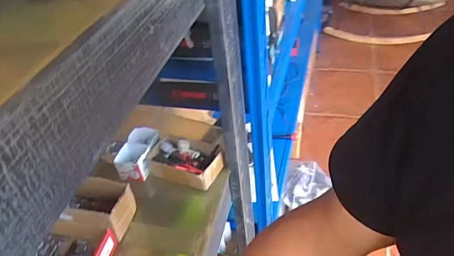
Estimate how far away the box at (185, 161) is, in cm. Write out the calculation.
Edge pixels: (148, 156), (223, 168)
Real size ~ 14.8 cm
Size in pixels = sqrt((223 - 148)**2 + (168 - 156)**2) = 76 px
Focal length ~ 370 px
Distance from the camera = focal length * real size / size in pixels = 370 * 14.8 / 76 = 72.1 cm
